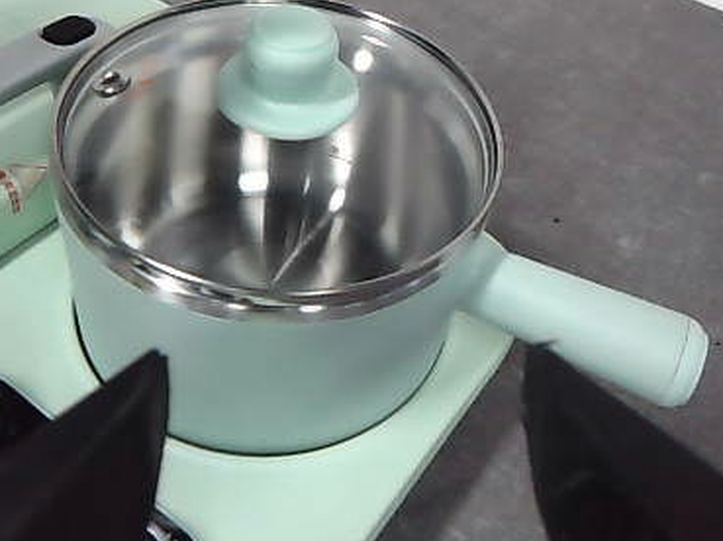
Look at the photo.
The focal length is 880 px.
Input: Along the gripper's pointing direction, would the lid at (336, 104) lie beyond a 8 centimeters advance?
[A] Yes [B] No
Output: [A] Yes
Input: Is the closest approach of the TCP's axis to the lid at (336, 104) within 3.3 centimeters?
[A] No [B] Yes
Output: [B] Yes
